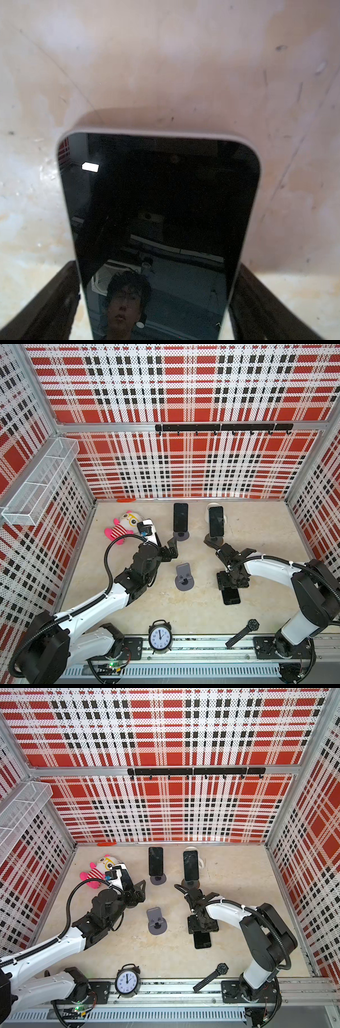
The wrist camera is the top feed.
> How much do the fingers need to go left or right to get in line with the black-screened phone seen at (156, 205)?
Right: 0.3 cm
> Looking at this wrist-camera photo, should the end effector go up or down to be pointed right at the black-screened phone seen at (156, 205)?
Up
